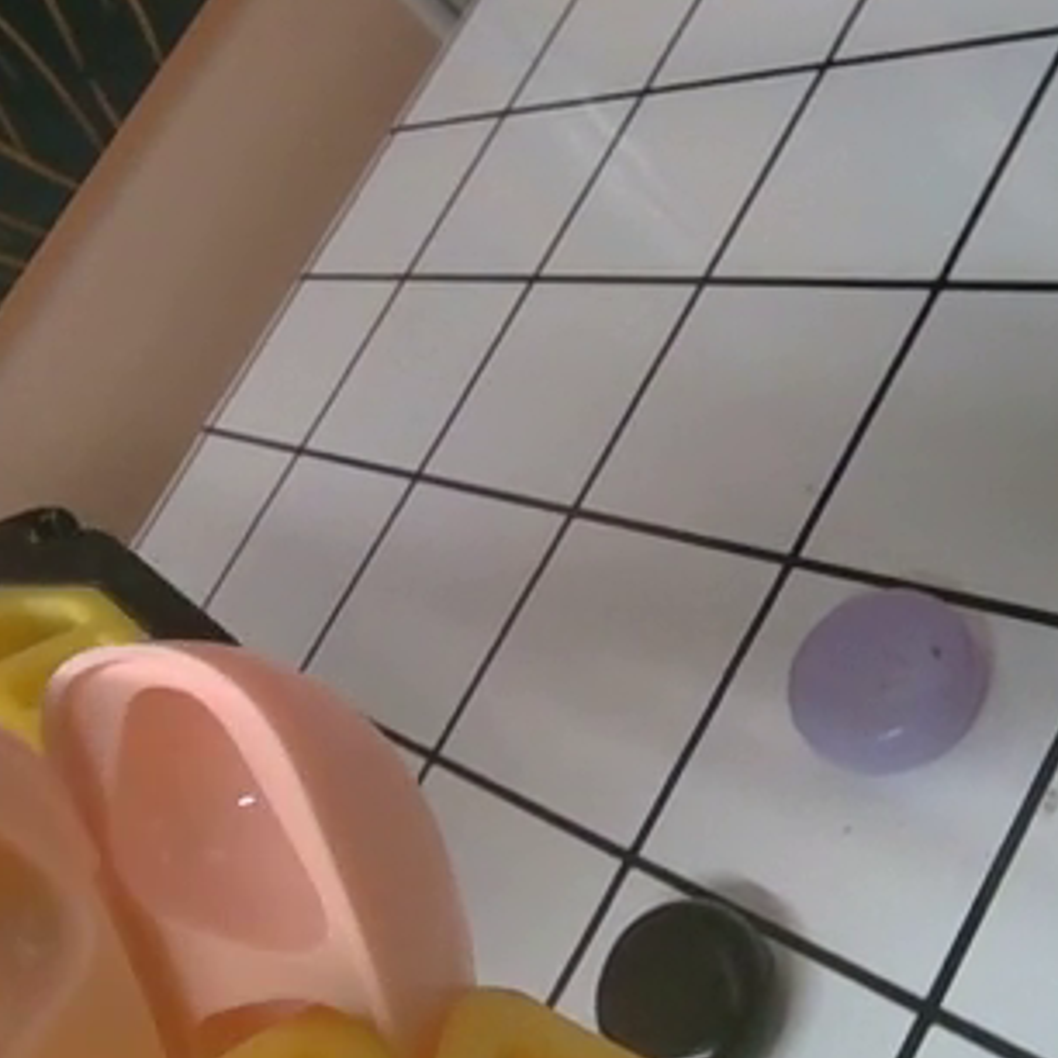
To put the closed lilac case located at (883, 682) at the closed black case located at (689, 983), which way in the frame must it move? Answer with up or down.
down

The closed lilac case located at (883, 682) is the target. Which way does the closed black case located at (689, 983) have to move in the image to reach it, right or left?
right

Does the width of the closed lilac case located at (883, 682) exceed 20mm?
Yes

